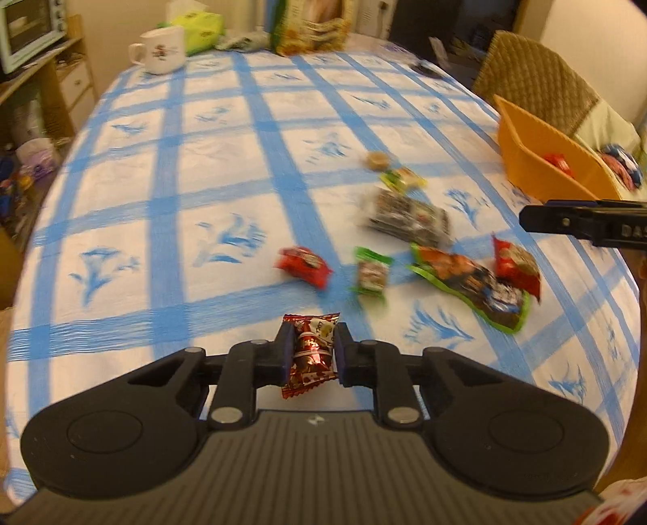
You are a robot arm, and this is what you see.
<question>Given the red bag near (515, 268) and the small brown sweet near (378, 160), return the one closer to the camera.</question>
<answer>The red bag.</answer>
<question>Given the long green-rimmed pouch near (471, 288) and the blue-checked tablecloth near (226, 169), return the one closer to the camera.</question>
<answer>The long green-rimmed pouch.</answer>
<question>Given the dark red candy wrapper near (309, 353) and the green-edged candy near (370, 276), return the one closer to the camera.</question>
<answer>The dark red candy wrapper.</answer>
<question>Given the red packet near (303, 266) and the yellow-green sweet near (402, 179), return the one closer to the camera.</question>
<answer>The red packet.</answer>
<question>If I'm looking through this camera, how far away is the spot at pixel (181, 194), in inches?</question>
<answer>About 9.9 inches.</answer>
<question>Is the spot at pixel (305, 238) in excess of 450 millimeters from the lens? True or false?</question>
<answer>False.</answer>
